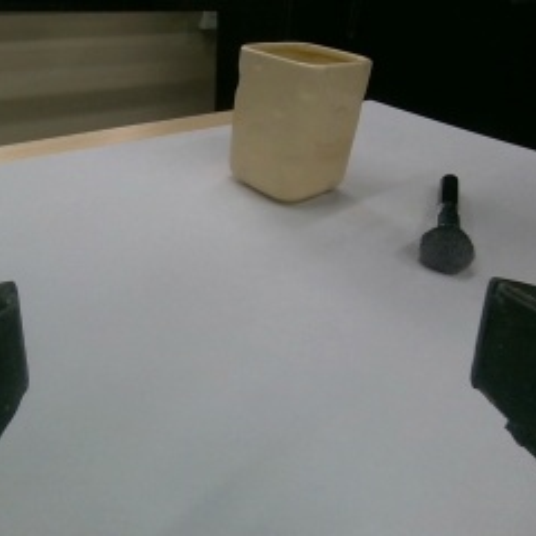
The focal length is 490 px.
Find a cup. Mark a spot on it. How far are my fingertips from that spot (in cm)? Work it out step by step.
Where the fingertips would meet: at (243, 301), depth: about 11.4 cm
Cup: at (300, 117), depth: about 34.9 cm
Ahead = object depth - fingertip depth = 34.9 - 11.4 = 23.5 cm
Right of the fingertips: about 6.1 cm
Down from the fingertips: about -11.7 cm
Total distance = sqrt(ahead^2 + right^2 + down^2) = sqrt(23.5^2 + 6.1^2 + (-11.7)^2) = 27.0 cm
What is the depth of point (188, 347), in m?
0.25
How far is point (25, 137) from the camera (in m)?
1.54
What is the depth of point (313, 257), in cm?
32.9
